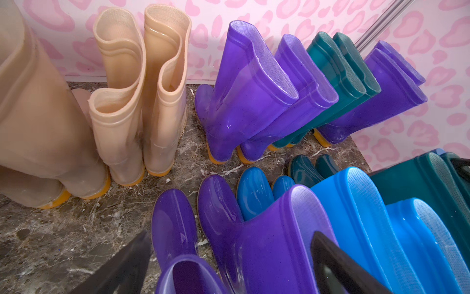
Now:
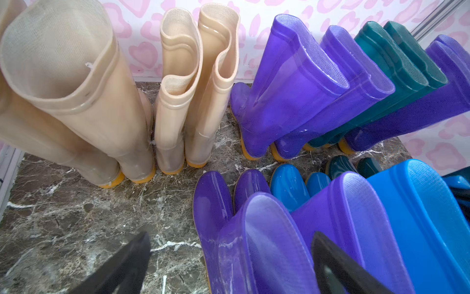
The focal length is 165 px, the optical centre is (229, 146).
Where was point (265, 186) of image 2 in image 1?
[228, 193]
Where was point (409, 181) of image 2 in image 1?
[348, 187]
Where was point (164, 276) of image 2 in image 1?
out of view
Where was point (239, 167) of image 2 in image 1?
[205, 172]
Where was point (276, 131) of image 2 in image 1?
[238, 136]
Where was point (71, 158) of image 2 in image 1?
out of view
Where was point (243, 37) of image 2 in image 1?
[205, 38]
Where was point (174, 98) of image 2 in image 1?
[107, 116]
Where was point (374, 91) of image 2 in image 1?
[321, 100]
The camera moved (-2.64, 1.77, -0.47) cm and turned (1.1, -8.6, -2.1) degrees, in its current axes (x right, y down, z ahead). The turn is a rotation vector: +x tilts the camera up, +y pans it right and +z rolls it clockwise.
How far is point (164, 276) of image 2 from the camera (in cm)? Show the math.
In image 1: out of view, so can't triangulate
Estimated depth ≈ 30.2 cm
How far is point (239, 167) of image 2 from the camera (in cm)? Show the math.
In image 1: (205, 172)
Lens distortion: small
With the camera's turn undone = (205, 172) rotated by (-1.1, 8.6, 2.1) degrees = (229, 175)
Disparity in x = 229 − 239 = -10 px
Pixels from centre = 229 − 229 = 0 px
Depth = (focal length × move right − pixels from centre × move ahead) / disparity = (165 × (-2.64) − 0 × (-0.47)) / (-10) = (-435.6 − 0) / (-10) = -435.6 / (-10) = 43.6 cm
